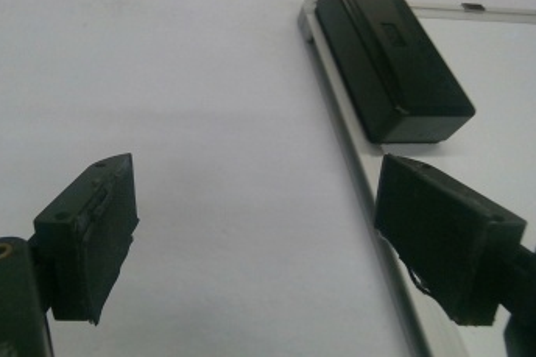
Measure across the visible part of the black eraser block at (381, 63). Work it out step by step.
True size ≈ 5.7 cm
Endpoints: (347, 86), (426, 35)
Size in pixels = sqrt((426 - 347)^2 + (86 - 35)^2) = 94 px
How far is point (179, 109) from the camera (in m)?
0.197
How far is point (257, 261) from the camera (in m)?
0.157
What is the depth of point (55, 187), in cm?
16.2
